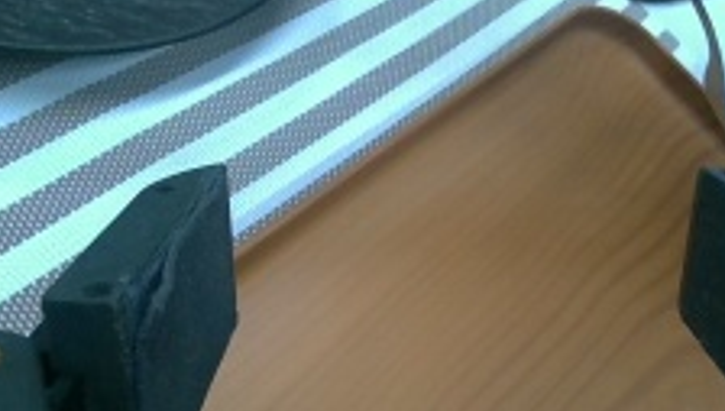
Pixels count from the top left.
1. Would the surface at (121, 377) be more than 10cm from the camera in this shot? Return a boolean.
false
2. How far from the camera would you say the surface at (600, 17) is?
32.6cm
3. What depth would a depth sensor at the camera report for the surface at (635, 351)?
25.2cm
